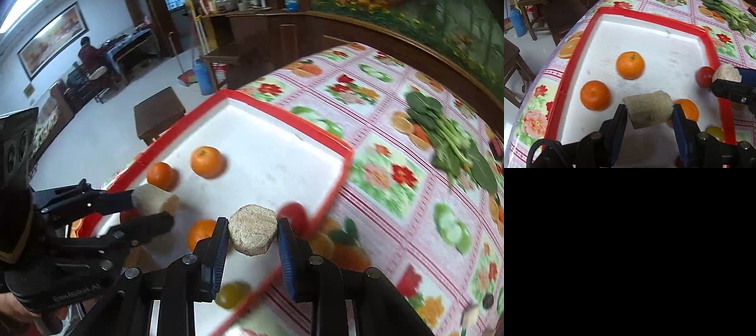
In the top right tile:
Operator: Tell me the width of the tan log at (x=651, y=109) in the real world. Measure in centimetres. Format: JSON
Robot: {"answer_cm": 3.7}
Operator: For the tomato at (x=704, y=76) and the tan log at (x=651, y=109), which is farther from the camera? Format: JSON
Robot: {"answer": "tomato"}
